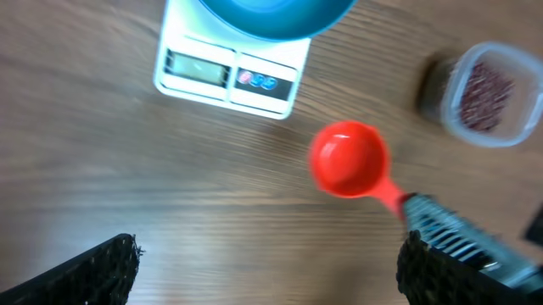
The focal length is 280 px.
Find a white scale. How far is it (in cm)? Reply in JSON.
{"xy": [225, 69], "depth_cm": 29.6}
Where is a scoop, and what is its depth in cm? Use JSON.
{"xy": [349, 159], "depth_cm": 24.7}
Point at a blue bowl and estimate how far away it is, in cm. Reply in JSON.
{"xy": [276, 20], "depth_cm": 27.5}
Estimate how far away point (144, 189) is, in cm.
32.1
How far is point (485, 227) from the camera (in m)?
0.533
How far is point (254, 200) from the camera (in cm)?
36.8
